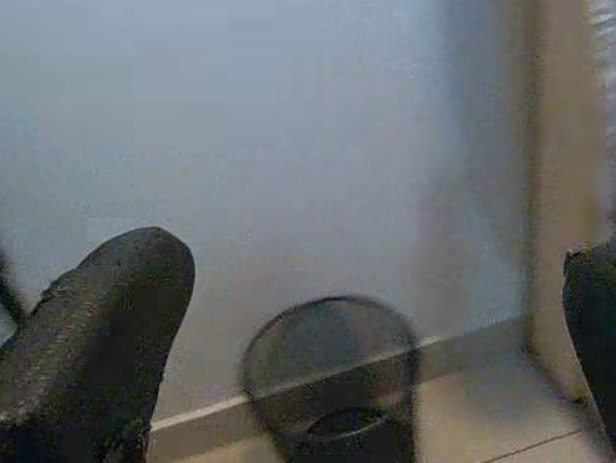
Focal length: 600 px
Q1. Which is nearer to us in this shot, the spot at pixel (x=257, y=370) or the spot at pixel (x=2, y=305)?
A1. the spot at pixel (x=2, y=305)

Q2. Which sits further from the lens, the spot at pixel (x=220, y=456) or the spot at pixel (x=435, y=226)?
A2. the spot at pixel (x=220, y=456)

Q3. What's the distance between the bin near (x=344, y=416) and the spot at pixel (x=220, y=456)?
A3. around 21 cm

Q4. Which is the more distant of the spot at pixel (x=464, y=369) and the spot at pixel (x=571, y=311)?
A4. the spot at pixel (x=464, y=369)

